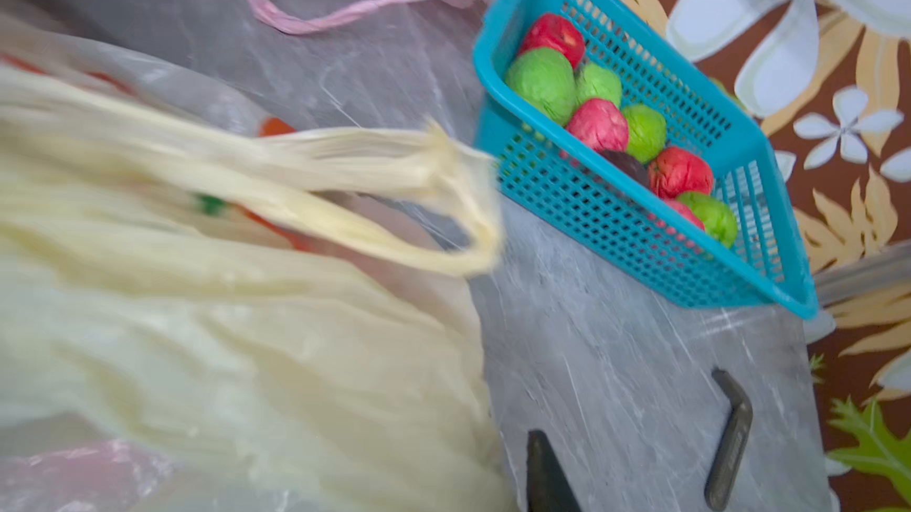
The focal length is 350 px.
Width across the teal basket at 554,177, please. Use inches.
about 13.2 in

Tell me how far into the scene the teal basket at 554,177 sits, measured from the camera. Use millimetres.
about 283 mm

